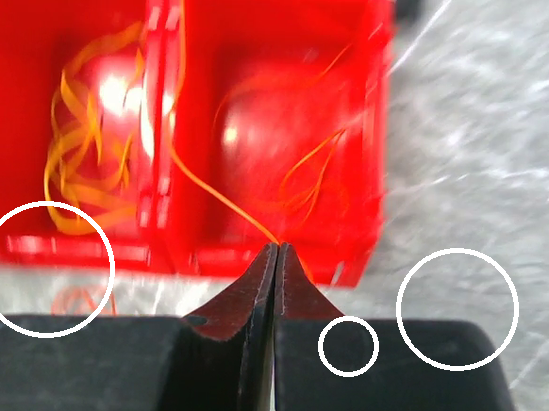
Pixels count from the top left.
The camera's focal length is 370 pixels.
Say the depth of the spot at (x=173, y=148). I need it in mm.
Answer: 202 mm.
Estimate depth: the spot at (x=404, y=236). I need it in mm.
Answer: 272 mm.
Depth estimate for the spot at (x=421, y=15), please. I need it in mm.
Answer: 269 mm.
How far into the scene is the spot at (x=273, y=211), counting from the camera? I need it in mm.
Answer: 274 mm.
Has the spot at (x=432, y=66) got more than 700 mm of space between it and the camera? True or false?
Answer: False.
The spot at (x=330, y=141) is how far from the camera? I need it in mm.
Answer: 271 mm.
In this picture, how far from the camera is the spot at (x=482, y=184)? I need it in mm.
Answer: 269 mm.
